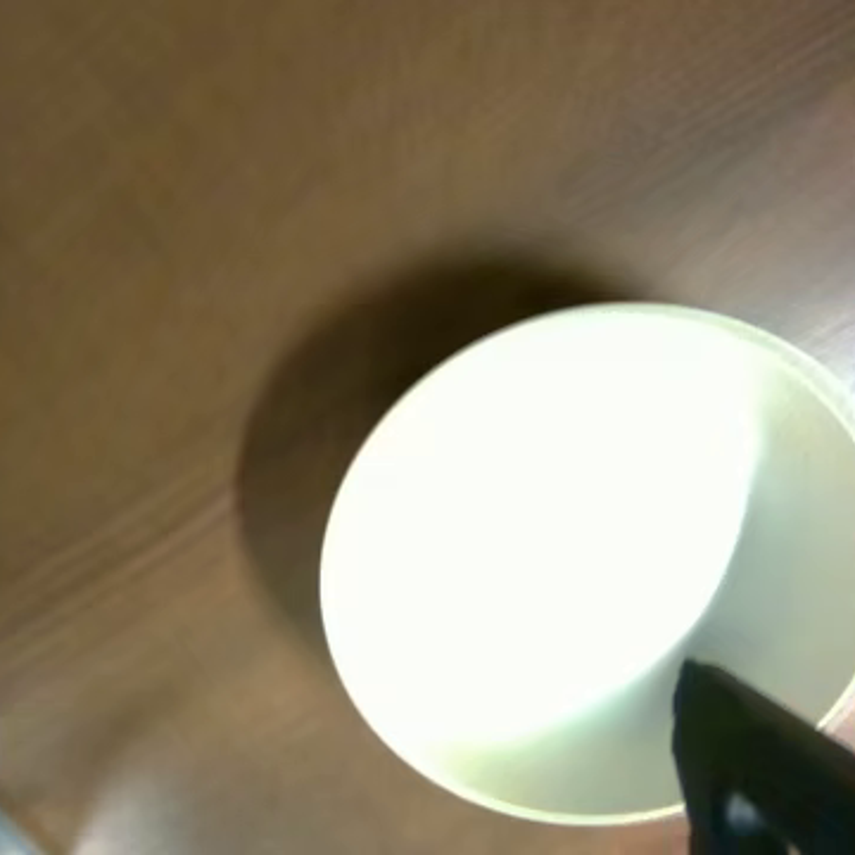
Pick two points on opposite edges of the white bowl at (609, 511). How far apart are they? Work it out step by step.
Real size ≈ 22.0 cm
Opposite edges: (356, 705), (849, 415)
Size in the image = √((849 − 356)² + (705 − 415)²) = 572 px
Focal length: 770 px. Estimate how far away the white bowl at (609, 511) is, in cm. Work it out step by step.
Depth = focal length × real size / size in the image = 770 × 22.0 / 572 = 29.6 cm
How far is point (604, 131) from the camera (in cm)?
28.2
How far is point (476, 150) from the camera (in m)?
0.288
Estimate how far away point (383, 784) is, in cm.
35.9
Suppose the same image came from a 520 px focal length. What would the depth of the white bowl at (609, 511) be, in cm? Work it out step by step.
Depth = focal length × real size / size in the image = 520 × 22.0 / 572 = 20.0 cm
